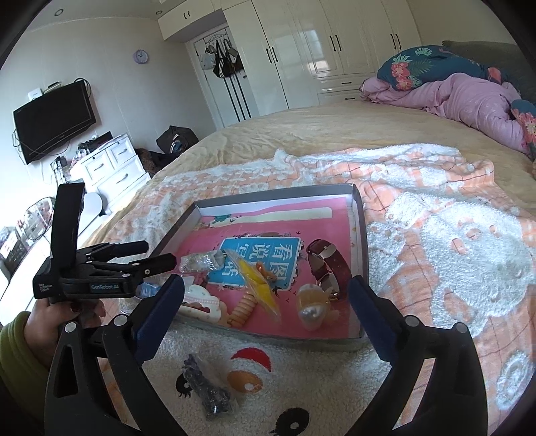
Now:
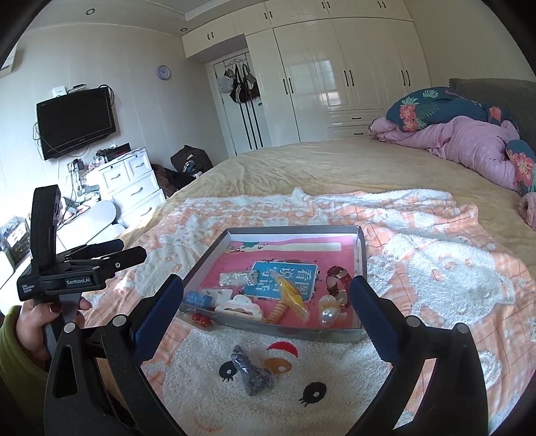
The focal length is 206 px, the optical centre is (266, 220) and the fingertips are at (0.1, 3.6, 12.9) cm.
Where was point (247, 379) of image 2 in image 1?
[202, 399]
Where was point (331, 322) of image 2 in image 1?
[317, 323]
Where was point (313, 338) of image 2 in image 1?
[292, 345]
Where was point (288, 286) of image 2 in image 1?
[252, 273]
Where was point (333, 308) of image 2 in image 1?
[318, 305]
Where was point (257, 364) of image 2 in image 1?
[214, 382]
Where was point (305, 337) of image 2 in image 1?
[282, 343]
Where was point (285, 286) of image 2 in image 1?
[248, 274]
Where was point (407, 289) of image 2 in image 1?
[424, 268]
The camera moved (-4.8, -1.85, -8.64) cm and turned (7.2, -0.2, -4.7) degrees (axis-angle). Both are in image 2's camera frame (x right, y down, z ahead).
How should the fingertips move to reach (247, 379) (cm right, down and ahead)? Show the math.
Match in image 1: (202, 399)
Lens distortion: too large to triangulate
Depth ≈ 18.4 cm
Right of the camera ≈ -2.2 cm
Down from the camera ≈ 18.2 cm
From the fingertips = (right, down, depth) − fingertips = (-2.2, 18.2, 18.4) − (0.1, 3.6, 12.9) = (-2.3, 14.6, 5.5) cm
Is that point where the fingertips would close? no
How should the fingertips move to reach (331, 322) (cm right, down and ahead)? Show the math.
Match in image 1: (317, 323)
Lens distortion: too large to triangulate
Depth ≈ 23.5 cm
Right of the camera ≈ 8.5 cm
Down from the camera ≈ 13.2 cm
From the fingertips = (right, down, depth) − fingertips = (8.5, 13.2, 23.5) − (0.1, 3.6, 12.9) = (8.4, 9.6, 10.6) cm
Is that point where the fingertips would close? no
